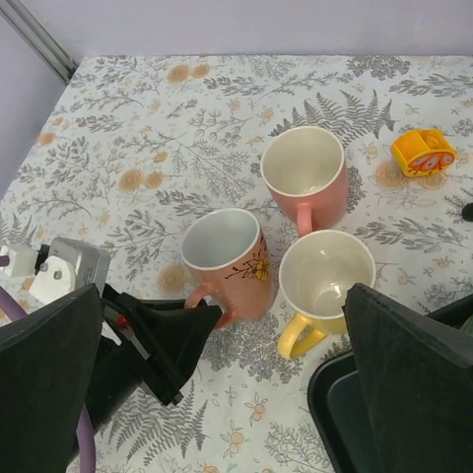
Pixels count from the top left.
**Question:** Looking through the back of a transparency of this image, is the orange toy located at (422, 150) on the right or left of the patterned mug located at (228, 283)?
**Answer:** left

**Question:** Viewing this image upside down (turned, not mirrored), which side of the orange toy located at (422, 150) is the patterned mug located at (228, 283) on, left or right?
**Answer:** right

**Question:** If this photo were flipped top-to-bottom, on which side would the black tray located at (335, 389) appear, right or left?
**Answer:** right

